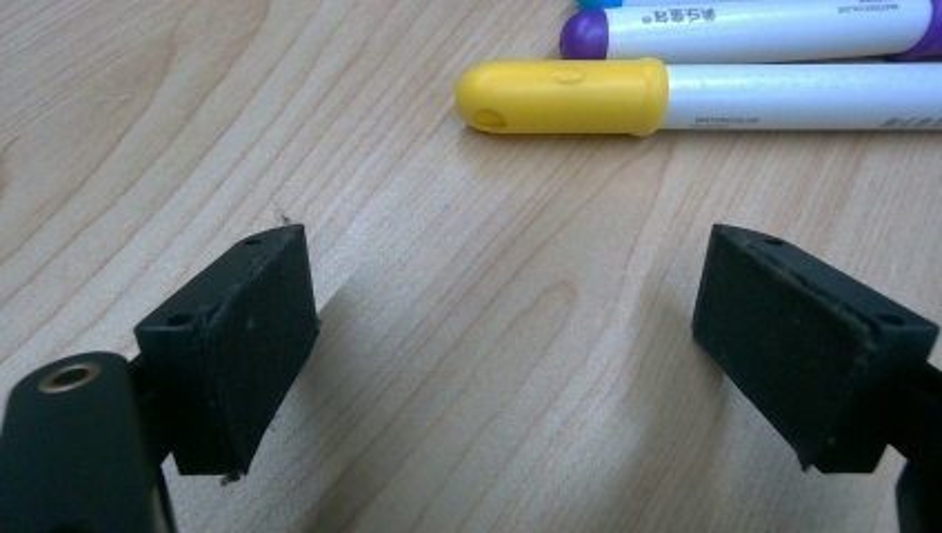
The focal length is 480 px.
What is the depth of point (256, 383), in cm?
6.4
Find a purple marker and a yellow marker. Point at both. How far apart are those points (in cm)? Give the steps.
Purple marker: at (794, 29), depth ≈ 11.7 cm
Yellow marker: at (520, 96), depth ≈ 10.6 cm
Difference in the image plane ≈ 7.1 cm
Depth difference = 11.7 - 10.6 = 1.1 cm
Total distance = √(difference in the image plane² + depth difference²) = √(7.1² + 1.1²) = 7.2 cm
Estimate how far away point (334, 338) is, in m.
0.098
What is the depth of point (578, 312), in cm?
10.1
